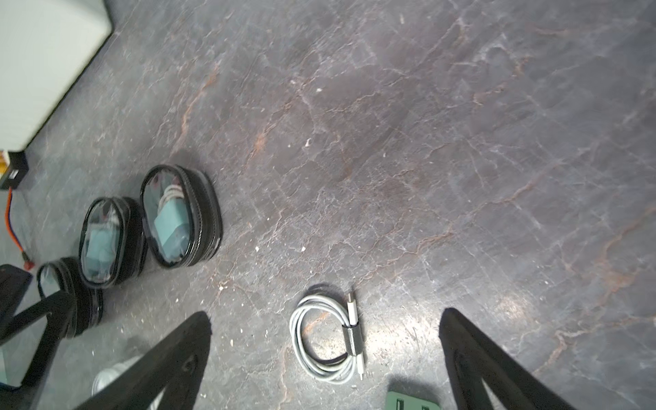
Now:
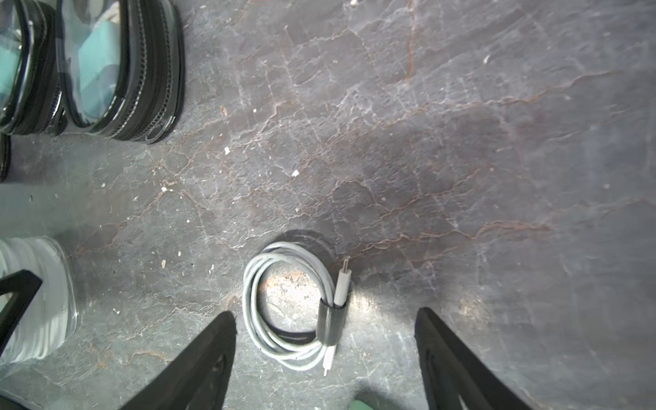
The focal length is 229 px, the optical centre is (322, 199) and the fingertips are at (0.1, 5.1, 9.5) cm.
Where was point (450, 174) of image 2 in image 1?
[389, 220]
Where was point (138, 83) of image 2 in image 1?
[199, 228]
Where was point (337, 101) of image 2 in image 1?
[315, 199]
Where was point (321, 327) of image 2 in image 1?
[347, 344]
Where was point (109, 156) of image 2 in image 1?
[178, 279]
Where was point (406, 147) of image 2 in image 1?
[361, 213]
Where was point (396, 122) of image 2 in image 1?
[350, 201]
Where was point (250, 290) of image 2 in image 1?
[296, 338]
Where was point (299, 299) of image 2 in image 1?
[330, 332]
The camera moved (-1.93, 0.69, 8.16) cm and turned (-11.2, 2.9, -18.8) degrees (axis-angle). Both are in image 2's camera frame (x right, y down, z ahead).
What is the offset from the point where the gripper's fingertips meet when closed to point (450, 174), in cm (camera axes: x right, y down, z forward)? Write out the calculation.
Same point in image 1: (389, 220)
Lens distortion: small
With the camera's turn undone = (389, 220) rotated by (11.2, -2.9, 18.8) degrees = (373, 194)
Shift in x = 373 - 450 = -77 px
Pixels from centre = 373 - 322 = 51 px
Depth = (focal length * move right - pixels from centre * move ahead) / shift = (229 * (-1.93) - 51 * 8.16) / (-77) = (-441.97 - 416.16) / (-77) = -858.13 / (-77) = 11.1 cm
Right of the camera = (x - centre x) * depth / focal length = (450 - 322) * 11.1 / 229 = 6.2 cm
Down from the camera = (y - centre y) * depth / focal length = (174 - 199) * 11.1 / 229 = -1.2 cm
Offset = (right, down, depth) - fingertips = (6.2, -1.2, 11.1) - (0.1, 5.1, 9.5) = (6.1, -6.3, 1.6) cm
Between the fingers? no
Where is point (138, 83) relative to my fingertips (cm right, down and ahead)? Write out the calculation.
Same point in image 1: (199, 228)
Lens distortion: small, but non-square pixels can throw off triangulation
Estimated depth: about 13.5 cm
Right of the camera: about -10.9 cm
Down from the camera: about -6.3 cm
Offset = (right, down, depth) - fingertips = (-10.9, -6.3, 13.5) - (0.1, 5.1, 9.5) = (-11.0, -11.4, 4.0) cm
Between the fingers? no
